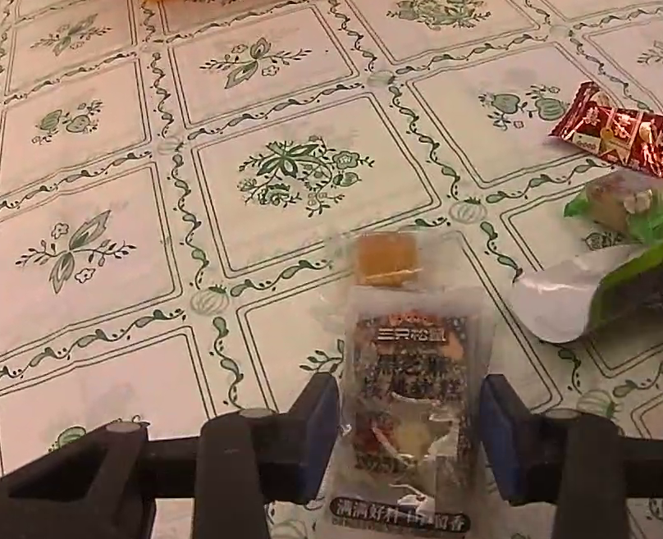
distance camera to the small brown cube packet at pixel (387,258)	203 millimetres
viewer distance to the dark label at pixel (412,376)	154 millimetres
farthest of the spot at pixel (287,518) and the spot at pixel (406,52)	the spot at pixel (406,52)
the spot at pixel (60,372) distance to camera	204 millimetres
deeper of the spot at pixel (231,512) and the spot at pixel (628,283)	the spot at pixel (628,283)
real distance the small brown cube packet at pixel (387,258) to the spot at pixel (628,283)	79 millimetres
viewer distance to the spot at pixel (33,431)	191 millimetres
